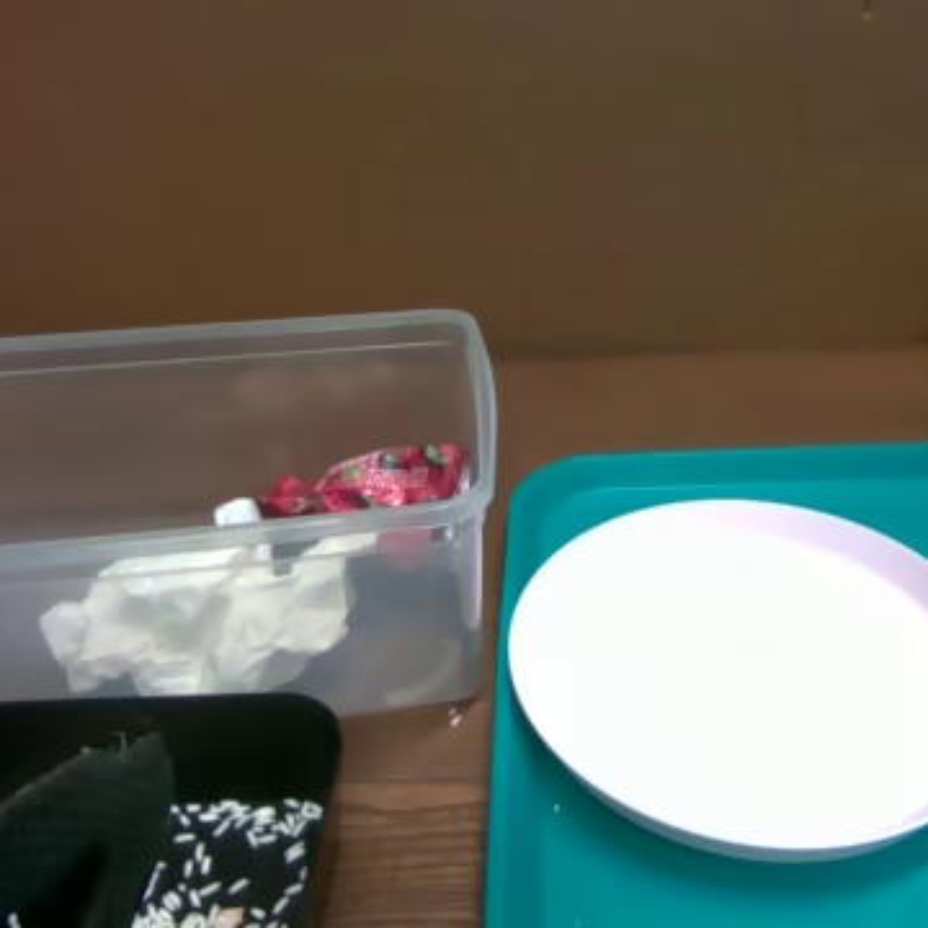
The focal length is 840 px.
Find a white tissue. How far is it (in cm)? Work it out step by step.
Location: (192, 622)
Opposite edges: (44, 638), (347, 609)
Apparent span = sqrt((347 - 44)**2 + (638 - 609)**2) = 304 px
Physical span ~ 9.7 cm
Distance from the camera = focal length * physical span / apparent span = 840 * 9.7 / 304 = 26.8 cm
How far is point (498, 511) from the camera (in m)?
0.444
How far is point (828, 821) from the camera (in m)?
0.271
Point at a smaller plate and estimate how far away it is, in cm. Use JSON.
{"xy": [764, 671], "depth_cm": 33.1}
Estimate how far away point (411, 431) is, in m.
0.436
